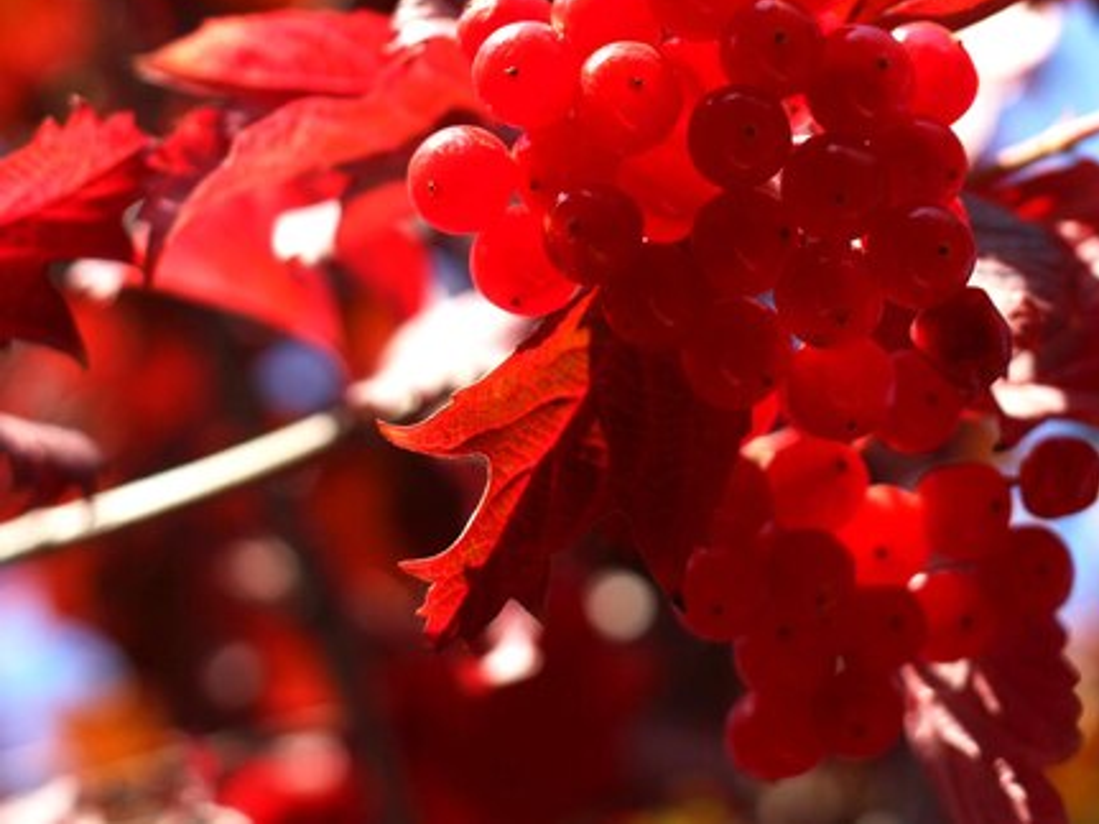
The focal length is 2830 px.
What's the distance to the red leaf at pixel (516,478) from the camera position in millimeters? A rough figure will do. Answer: Roughly 225 millimetres
Camera distance of the berry stem at pixel (1067,136) in millimeters? A rough figure will do. Answer: Roughly 261 millimetres
Estimate how far from the lens the berry bunch in background at pixel (727,164) is. (in millimeters) A rough figure will do. Answer: Roughly 215 millimetres
